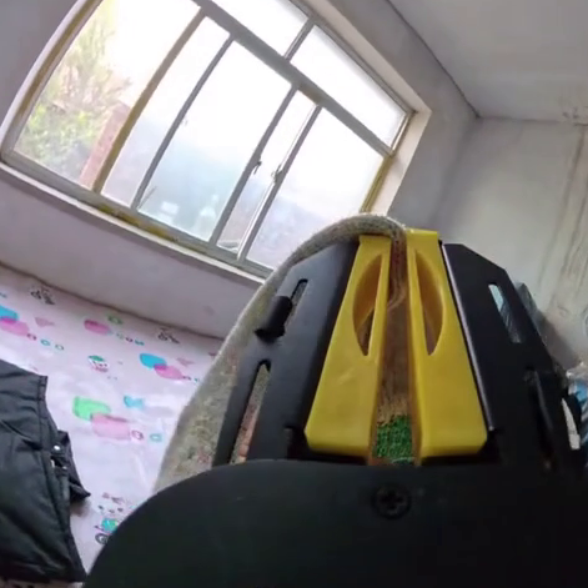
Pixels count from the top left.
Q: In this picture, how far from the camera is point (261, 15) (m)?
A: 1.868 m, roughly.
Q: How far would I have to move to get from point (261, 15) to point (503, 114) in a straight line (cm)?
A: I'd say 223.2 cm.
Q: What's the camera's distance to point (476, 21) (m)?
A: Maybe 1.649 m.
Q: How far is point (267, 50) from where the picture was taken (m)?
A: 1.972 m from the camera.
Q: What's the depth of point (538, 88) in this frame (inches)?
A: It's 73.6 in away.
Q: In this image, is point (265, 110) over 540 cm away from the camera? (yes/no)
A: no
